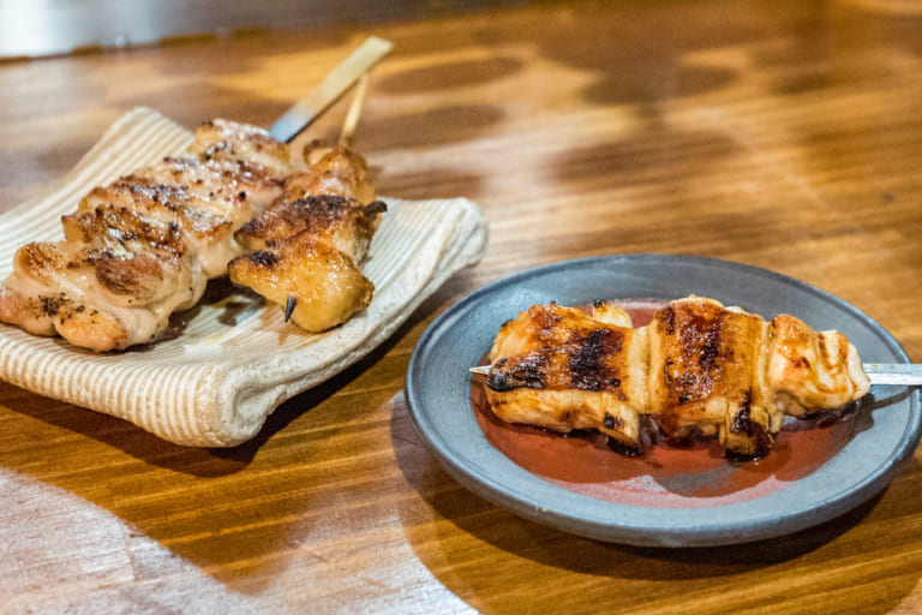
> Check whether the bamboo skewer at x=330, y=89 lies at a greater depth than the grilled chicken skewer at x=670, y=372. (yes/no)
yes
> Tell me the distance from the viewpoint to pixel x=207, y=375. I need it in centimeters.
35.8 cm
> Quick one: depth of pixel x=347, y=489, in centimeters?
36.6 cm
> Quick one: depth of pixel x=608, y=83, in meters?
0.668 m
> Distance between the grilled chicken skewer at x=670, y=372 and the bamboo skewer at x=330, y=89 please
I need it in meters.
0.233 m
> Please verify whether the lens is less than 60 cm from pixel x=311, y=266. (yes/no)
yes
